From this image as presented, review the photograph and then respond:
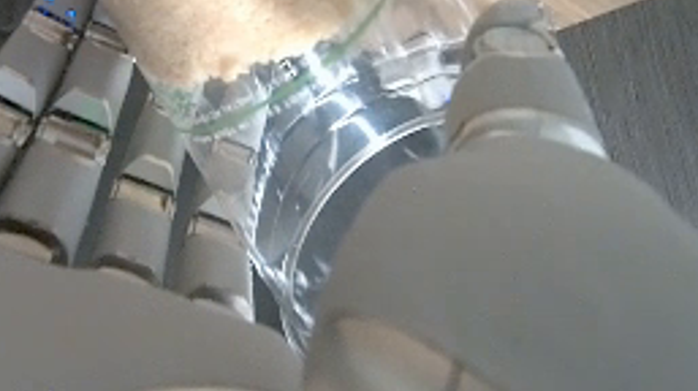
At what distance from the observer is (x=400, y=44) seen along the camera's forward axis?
0.354 feet

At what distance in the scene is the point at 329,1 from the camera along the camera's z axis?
0.099m

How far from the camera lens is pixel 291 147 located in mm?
112

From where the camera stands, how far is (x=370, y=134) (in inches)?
4.36

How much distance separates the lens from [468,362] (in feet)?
0.171

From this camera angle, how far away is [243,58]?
0.102 metres

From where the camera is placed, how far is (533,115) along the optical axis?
0.091 m
